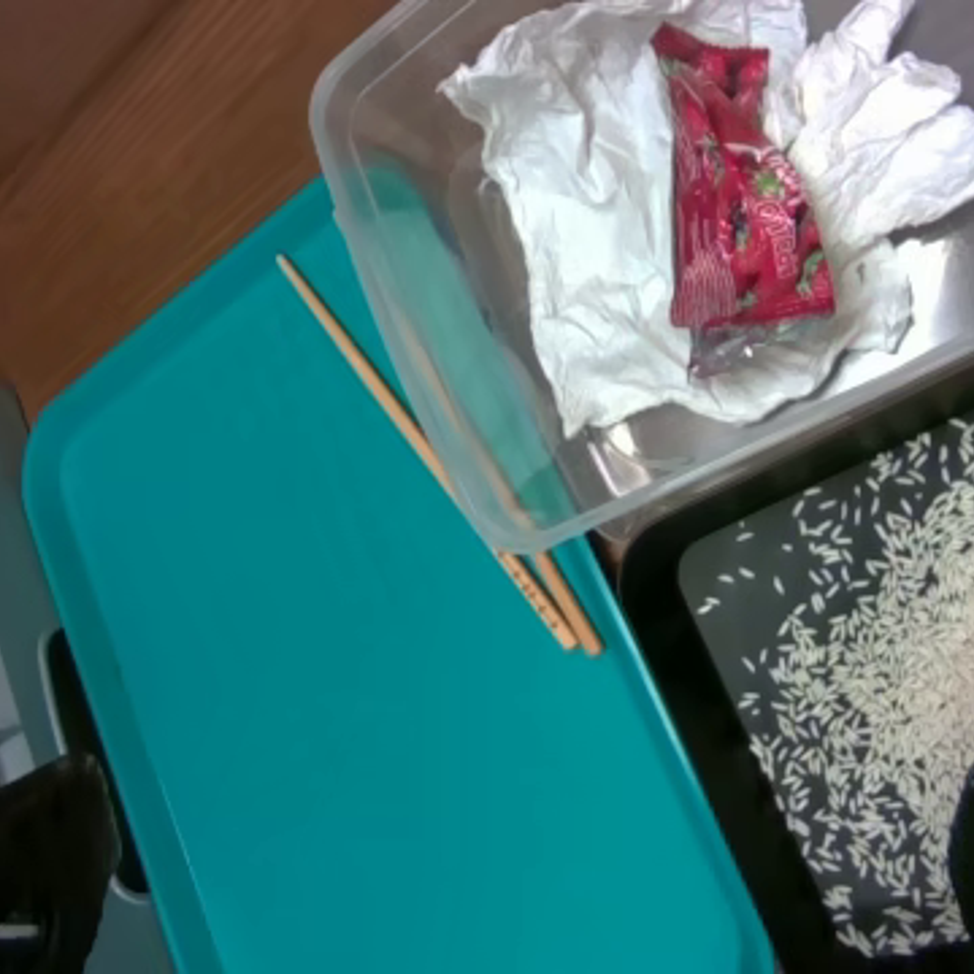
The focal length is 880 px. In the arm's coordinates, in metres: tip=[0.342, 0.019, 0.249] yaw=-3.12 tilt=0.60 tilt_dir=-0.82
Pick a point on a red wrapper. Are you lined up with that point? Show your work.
Red wrapper: at (748, 244)
Where the gripper would land if lowered straight down: (815, 585)
Error right in the picture ≈ -0.015 m
Error up in the picture ≈ 0.116 m
Picture right, in the arm's axes = (cos(yaw), sin(yaw)) = (cos(-3.12), sin(-3.12)) = (-1.000, -0.022)
Picture up, in the arm's axes = (-sin(yaw), cos(yaw)) = (0.022, -1.000)
Move = error right × picture right + error up × picture up = -0.015 × (-1.000, -0.022) + 0.116 × (0.022, -1.000) = (0.018, -0.116) m
New position = tip + move = (0.342, 0.019) + (0.018, -0.116) = (0.360, -0.097) m
Length of the move = √(0.018² + (-0.116)²) = 0.117 m
Lined up (within 0.02 m)? 0.117 ≥ 0.02, so no
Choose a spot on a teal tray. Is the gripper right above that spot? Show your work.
Teal tray: at (412, 796)
Where the gripper would land if lowered straight down: (815, 585)
Error right in the picture ≈ -0.176 m
Error up in the picture ≈ -0.105 m
Picture right, in the arm's axes = (cos(yaw), sin(yaw)) = (cos(-3.12), sin(-3.12)) = (-1.000, -0.022)
Picture up, in the arm's axes = (-sin(yaw), cos(yaw)) = (0.022, -1.000)
Move = error right × picture right + error up × picture up = -0.176 × (-1.000, -0.022) + (-0.105) × (0.022, -1.000) = (0.174, 0.109) m
New position = tip + move = (0.342, 0.019) + (0.174, 0.109) = (0.516, 0.128) m
Length of the move = √(0.174² + 0.109²) = 0.205 m
Lined up (within 0.02 m)? 0.205 ≥ 0.02, so no
